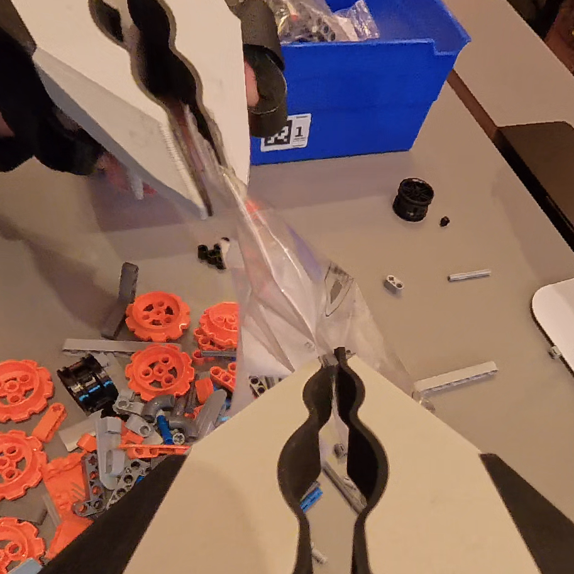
the small black wheel seen at 413,198 range from camera	0.44m
real distance the small black wheel seen at 413,198 to the blue bin seen at 357,65	0.10m
closer: the spot at 475,439 or the blue bin seen at 357,65	the spot at 475,439
3D dist the spot at 295,564 to the spot at 56,305	0.33m
depth of the spot at 295,564	0.07m
the spot at 520,256 camera distance	0.44m
